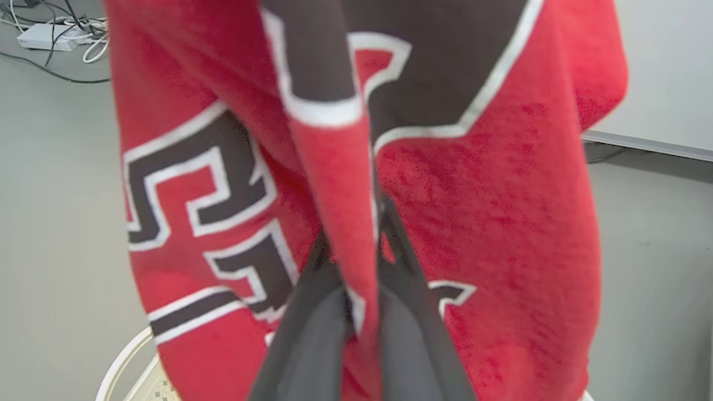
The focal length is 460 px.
Is point 30,306 nearer the camera than point 114,181 is?
Answer: Yes
Using depth, how far is point 673,172 from point 30,306? Round it. Reply in plain English.
Answer: Straight line: 41 inches.
What depth would a depth sensor at the camera report for point 38,382? Round it. Reply in plain English.
Answer: 24 inches from the camera.
Need depth of point 657,373 from the camera. Round it. Reply in plain English.
Answer: 20 inches, roughly.
